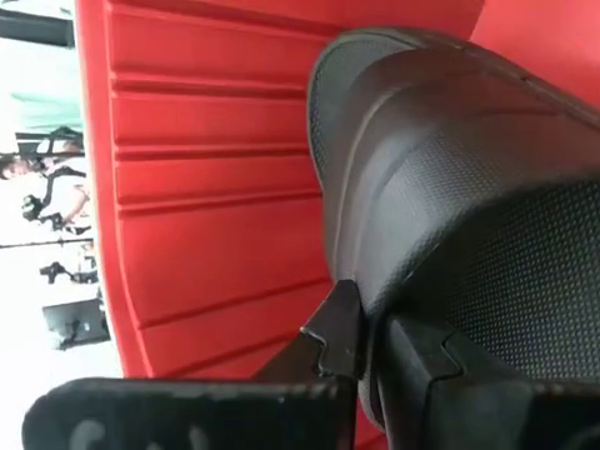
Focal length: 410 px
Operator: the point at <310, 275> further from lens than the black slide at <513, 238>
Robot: yes
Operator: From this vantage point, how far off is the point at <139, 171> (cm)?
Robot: approximately 19.9 centimetres
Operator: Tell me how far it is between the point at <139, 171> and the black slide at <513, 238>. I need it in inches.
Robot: approximately 6.6 inches
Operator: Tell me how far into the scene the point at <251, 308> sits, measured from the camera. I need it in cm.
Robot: approximately 22.1 centimetres
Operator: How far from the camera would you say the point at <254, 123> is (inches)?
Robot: approximately 8.3 inches
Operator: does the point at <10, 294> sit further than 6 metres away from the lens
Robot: no
